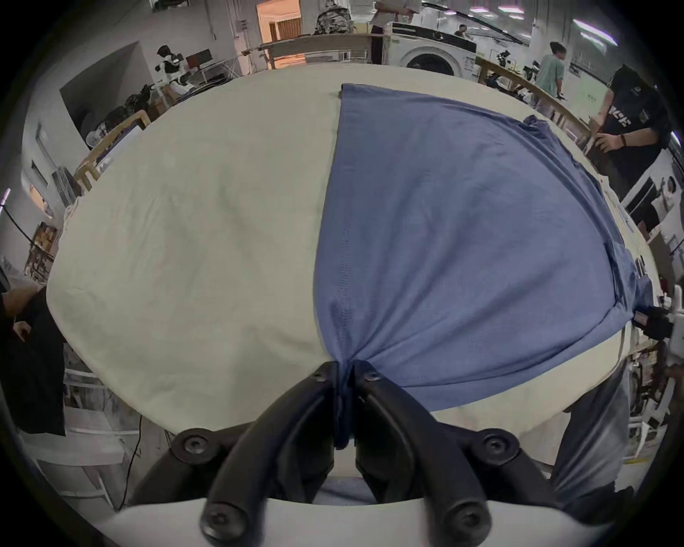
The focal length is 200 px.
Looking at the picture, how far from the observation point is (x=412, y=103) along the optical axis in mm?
272

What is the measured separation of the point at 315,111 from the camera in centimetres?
24.8

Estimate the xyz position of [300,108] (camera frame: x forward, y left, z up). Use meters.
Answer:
(0.255, 0.068, 0.272)

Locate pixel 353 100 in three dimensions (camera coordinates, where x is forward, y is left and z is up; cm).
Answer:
(26.6, -2.0, 29.9)

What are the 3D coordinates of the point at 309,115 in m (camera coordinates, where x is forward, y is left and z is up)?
(0.242, 0.049, 0.239)

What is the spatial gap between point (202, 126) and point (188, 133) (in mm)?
33

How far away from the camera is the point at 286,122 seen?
0.763 ft

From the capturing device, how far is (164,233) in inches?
6.56

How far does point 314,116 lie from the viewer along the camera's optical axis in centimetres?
24.1

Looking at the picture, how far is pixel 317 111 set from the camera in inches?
9.76

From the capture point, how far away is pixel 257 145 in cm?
21.0

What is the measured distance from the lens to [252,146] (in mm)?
210

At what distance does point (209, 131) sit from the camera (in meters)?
0.24
